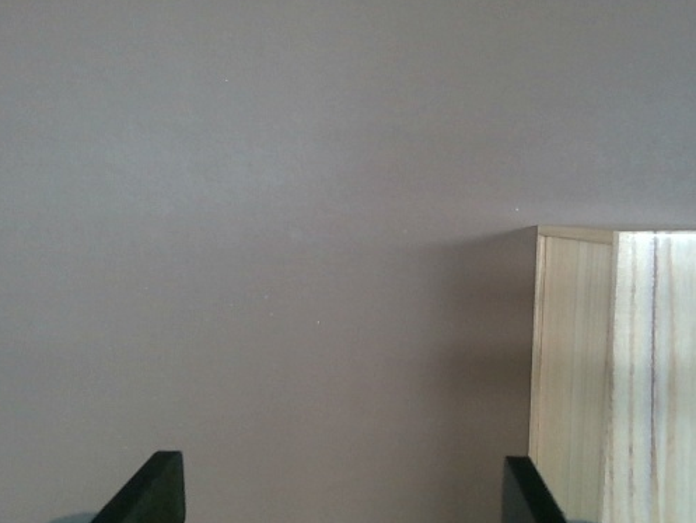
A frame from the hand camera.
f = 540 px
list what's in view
A plain grey-brown surface, a light wooden box-like object, and two black gripper fingertips.
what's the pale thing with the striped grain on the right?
It's a light wooden box or block, only partly in view.
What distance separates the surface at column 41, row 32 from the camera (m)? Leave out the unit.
0.615
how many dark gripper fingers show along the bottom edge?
Two dark gripper fingers are visible at the bottom edge.
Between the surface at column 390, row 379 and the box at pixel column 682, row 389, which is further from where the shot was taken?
surface at column 390, row 379
